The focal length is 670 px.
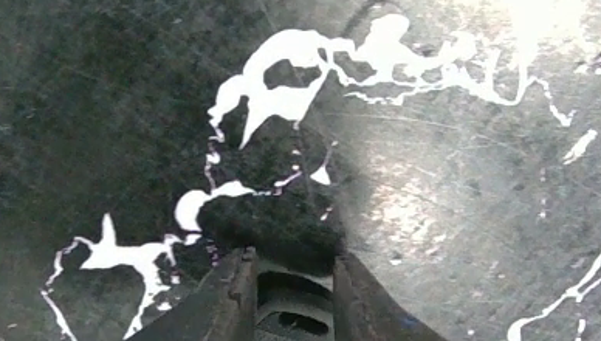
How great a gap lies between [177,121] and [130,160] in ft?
0.042

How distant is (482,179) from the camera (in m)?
0.146

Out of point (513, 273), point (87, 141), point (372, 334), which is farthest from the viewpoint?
point (513, 273)

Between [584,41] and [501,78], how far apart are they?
0.71 inches

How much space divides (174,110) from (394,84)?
0.145 ft

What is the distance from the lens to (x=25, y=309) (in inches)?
5.89

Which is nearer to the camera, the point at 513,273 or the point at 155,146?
the point at 155,146

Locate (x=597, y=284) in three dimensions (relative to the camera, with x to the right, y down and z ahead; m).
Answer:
(0.072, 0.028, 0.160)

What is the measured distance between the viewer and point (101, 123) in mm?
133

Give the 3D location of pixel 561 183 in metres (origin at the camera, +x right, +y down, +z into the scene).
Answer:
(0.058, 0.003, 0.148)

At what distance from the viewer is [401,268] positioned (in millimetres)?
154

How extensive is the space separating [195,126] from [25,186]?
0.123 ft

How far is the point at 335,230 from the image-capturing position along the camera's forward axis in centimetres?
14.8

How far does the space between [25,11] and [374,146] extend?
72 mm

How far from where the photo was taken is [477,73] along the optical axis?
0.444ft

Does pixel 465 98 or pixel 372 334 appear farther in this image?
pixel 465 98

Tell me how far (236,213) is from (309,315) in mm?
30

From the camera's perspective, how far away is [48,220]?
141 mm

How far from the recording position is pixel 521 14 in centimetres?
13.1

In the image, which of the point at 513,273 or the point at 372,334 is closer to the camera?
the point at 372,334

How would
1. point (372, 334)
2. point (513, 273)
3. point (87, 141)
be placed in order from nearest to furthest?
point (372, 334)
point (87, 141)
point (513, 273)

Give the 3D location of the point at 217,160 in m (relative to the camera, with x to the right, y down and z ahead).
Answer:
(-0.017, -0.002, 0.138)

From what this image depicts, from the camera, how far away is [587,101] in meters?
0.140
